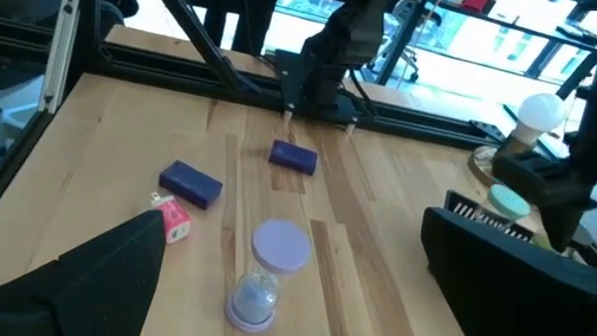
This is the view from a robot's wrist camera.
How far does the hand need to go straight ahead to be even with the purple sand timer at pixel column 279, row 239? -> ~14.9 centimeters
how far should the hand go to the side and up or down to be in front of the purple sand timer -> left 0.1 centimeters, down 10.2 centimeters
